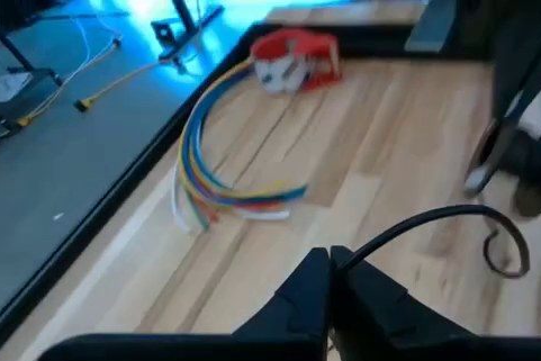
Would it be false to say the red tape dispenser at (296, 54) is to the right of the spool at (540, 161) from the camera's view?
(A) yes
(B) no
(A) yes
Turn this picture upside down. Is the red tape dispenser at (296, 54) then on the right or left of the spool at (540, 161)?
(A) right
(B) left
(A) right
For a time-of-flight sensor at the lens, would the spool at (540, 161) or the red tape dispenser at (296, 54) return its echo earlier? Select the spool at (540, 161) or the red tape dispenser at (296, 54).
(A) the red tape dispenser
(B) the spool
(B) the spool
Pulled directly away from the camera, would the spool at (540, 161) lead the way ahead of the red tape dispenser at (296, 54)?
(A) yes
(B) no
(B) no
